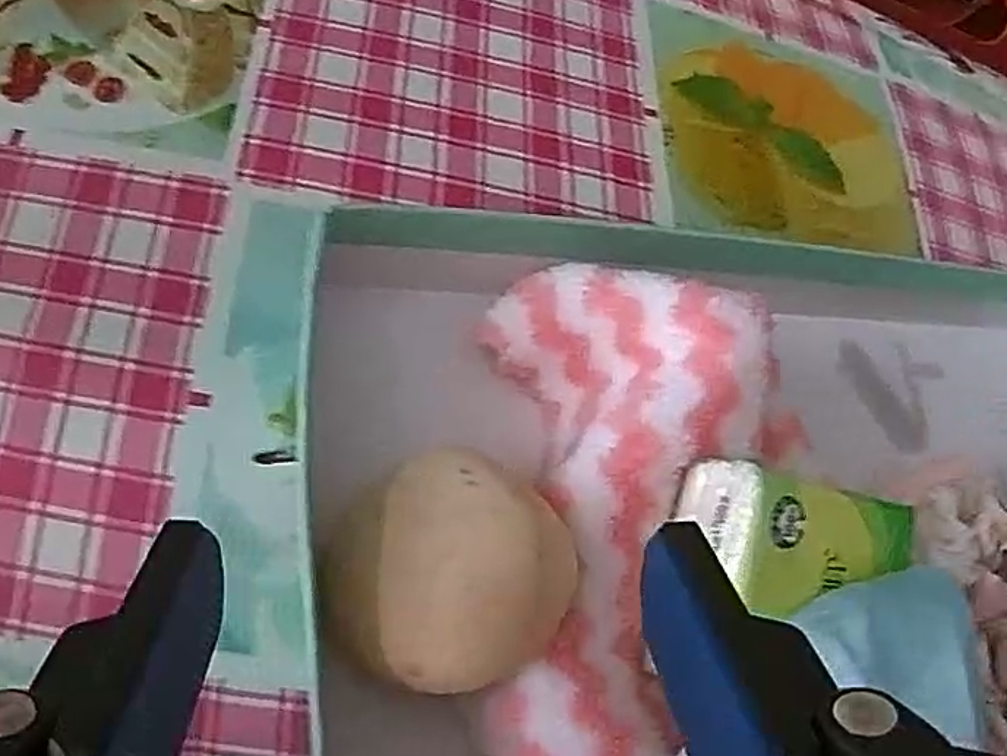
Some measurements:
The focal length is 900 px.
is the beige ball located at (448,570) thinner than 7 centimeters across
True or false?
true
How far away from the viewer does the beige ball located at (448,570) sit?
The camera is 16.2 centimeters from the beige ball located at (448,570).
